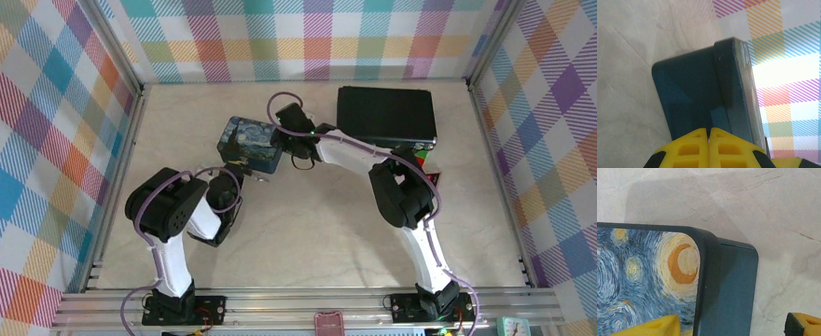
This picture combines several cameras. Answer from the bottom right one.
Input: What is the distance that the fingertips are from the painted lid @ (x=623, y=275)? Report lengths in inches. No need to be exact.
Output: I estimate 3 in.
